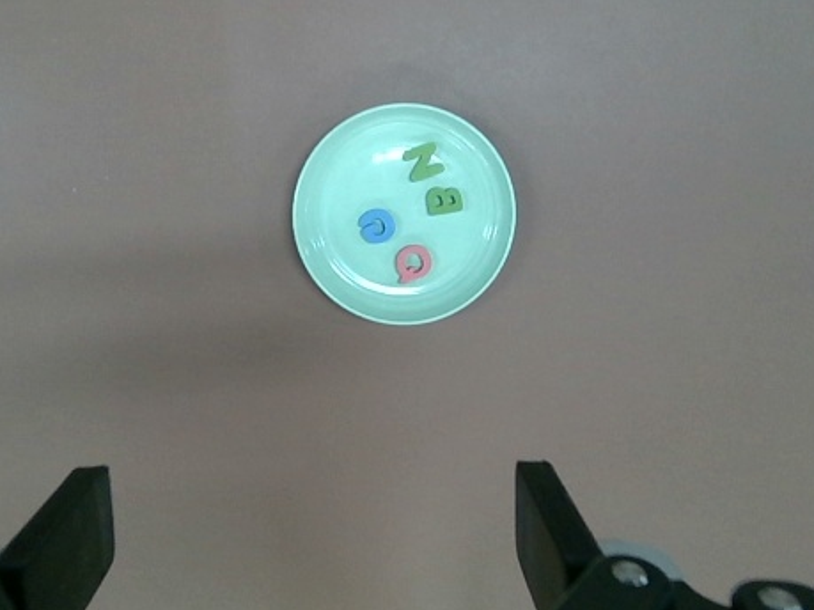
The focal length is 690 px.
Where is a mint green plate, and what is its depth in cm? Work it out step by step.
Position in the image: (403, 204)
Edges: (293, 213), (515, 213)
Apparent size = 515 - 293 = 222 px
True size: about 19.7 cm
Distance = focal length * true size / apparent size = 690 * 19.7 / 222 = 61.2 cm
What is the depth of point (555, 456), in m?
0.659
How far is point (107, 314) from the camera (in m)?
0.648
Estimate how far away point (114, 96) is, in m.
0.621
